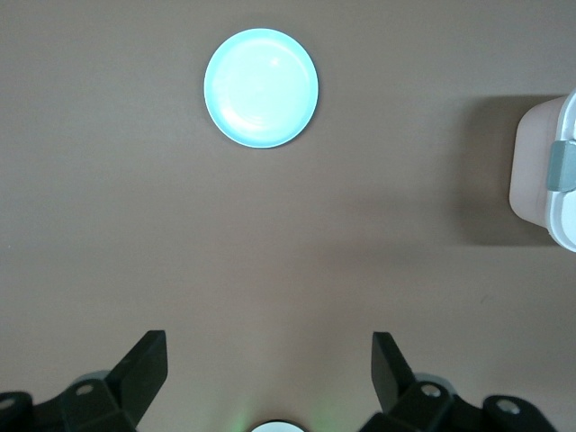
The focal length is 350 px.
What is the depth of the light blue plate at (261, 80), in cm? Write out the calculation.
Physical size ≈ 18.6 cm
Edges: (261, 29), (261, 148)
Size in the image = 148 − 29 = 119 px
Depth = focal length × physical size ÷ size in the image = 350 × 18.6 ÷ 119 = 54.7 cm
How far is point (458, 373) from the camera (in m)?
0.670
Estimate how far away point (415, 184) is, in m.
0.604
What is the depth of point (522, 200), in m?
0.557
